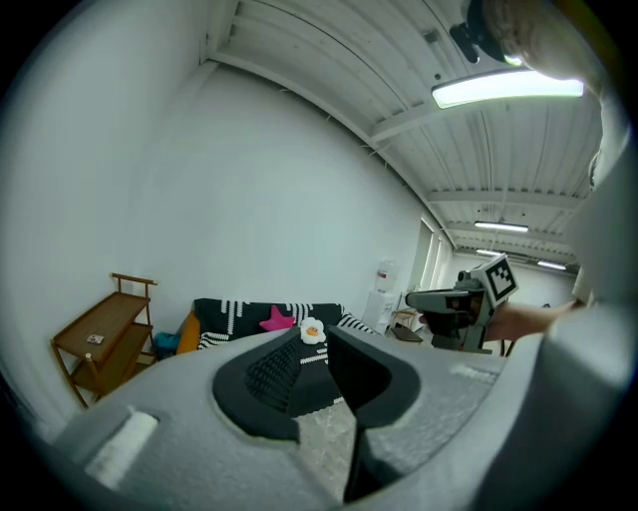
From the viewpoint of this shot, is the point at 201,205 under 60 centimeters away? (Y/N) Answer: N
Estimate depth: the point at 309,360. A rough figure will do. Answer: Somewhere near 105 centimeters.
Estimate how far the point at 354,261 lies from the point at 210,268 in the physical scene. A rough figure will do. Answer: 156 centimeters or so.
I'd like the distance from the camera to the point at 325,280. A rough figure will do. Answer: 168 centimeters.
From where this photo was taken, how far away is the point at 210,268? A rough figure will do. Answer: 106 centimeters.
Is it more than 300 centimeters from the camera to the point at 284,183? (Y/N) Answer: N
